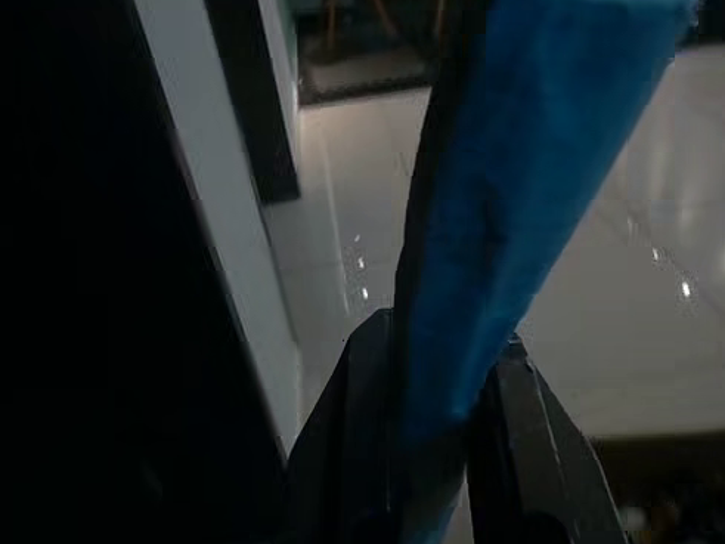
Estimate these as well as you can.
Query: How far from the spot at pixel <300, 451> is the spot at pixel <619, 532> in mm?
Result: 38 mm
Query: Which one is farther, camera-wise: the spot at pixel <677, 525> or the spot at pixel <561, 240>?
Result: the spot at pixel <677, 525>
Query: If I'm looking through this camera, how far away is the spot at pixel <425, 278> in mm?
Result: 63 mm
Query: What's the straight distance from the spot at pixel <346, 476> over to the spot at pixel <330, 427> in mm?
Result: 7 mm
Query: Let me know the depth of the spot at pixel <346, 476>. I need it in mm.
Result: 67 mm
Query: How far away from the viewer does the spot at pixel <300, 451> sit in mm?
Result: 73 mm
